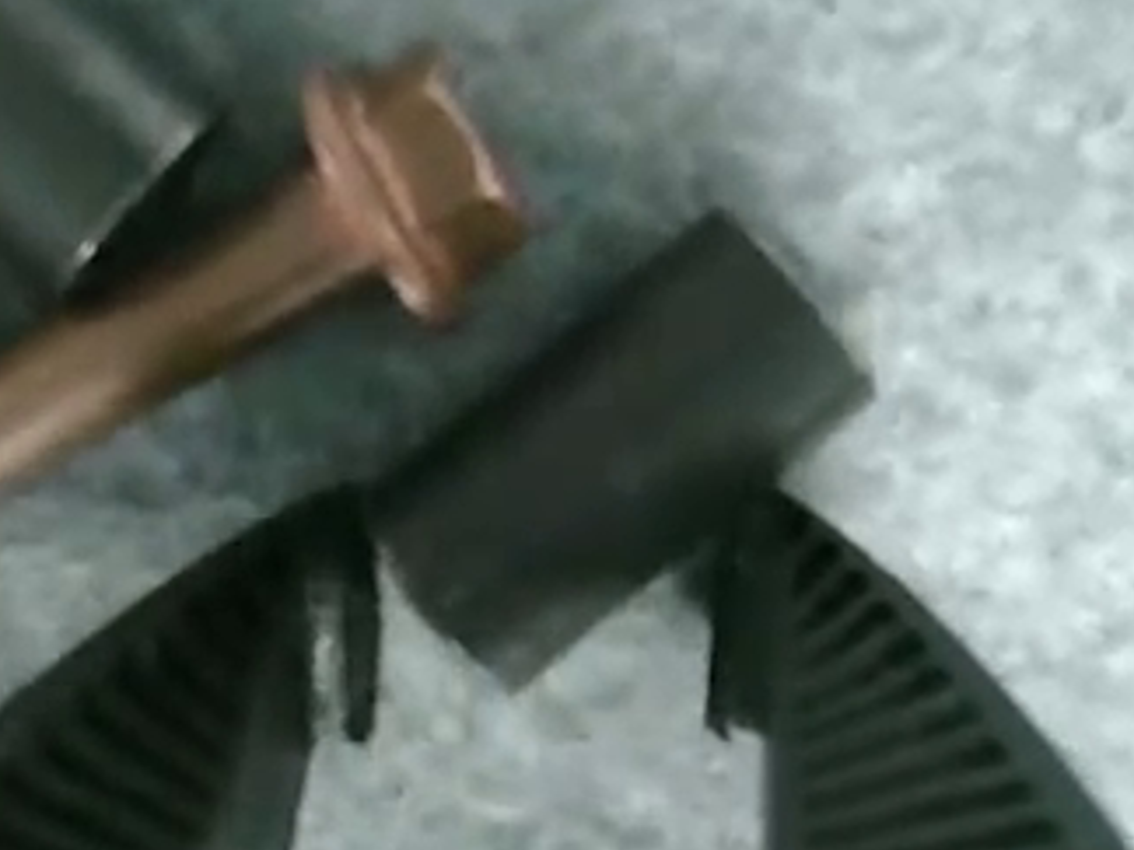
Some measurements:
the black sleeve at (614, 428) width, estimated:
1.9 cm
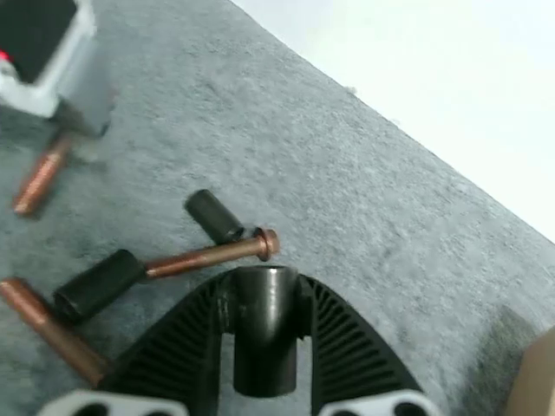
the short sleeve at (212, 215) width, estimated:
1.8 cm
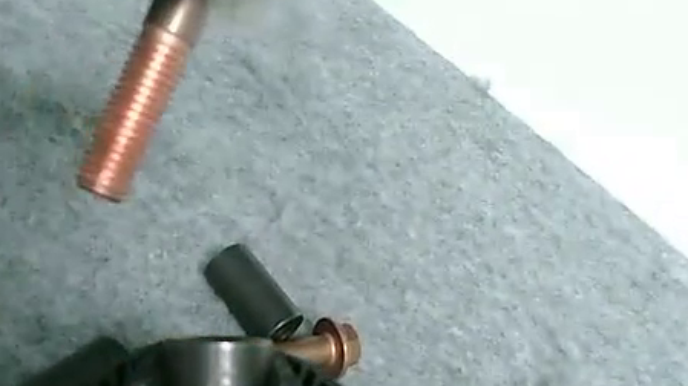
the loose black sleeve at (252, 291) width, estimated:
1.8 cm
